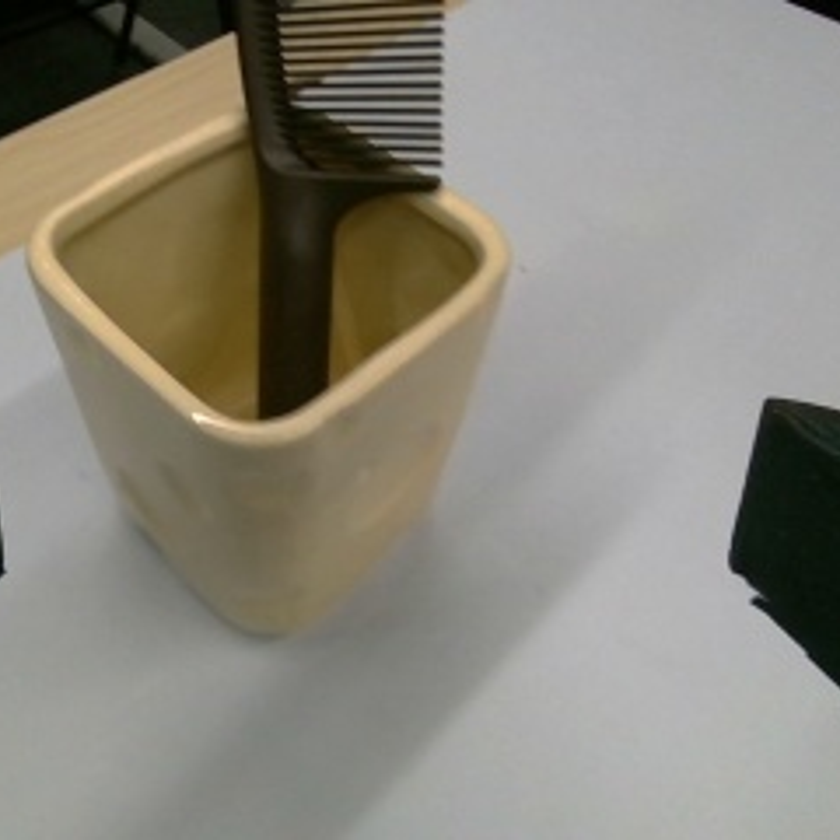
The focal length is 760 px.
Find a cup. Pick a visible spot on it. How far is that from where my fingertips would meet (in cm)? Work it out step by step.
Where the fingertips would meet: at (379, 433), depth: about 11.2 cm
Cup: at (148, 435), depth: about 15.7 cm
Forward = object depth - fingertip depth = 15.7 - 11.2 = 4.5 cm
Right of the fingertips: about -4.4 cm
Down from the fingertips: about 0.1 cm
Total distance = sqrt(forward^2 + right^2 + down^2) = sqrt(4.5^2 + (-4.4)^2 + 0.1^2) = 6.3 cm
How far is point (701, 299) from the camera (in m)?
0.302
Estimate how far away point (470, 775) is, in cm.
20.1
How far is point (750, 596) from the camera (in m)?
0.232
